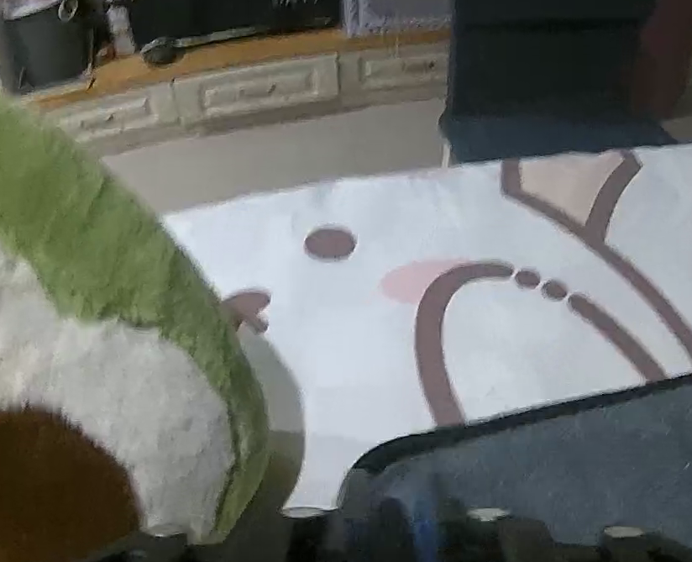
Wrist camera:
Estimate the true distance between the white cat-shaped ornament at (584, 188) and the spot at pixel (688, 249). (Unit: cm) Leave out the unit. White cat-shaped ornament not found.
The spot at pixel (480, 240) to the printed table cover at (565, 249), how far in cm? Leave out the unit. 4.3
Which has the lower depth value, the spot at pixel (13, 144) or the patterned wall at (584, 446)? Not in frame.
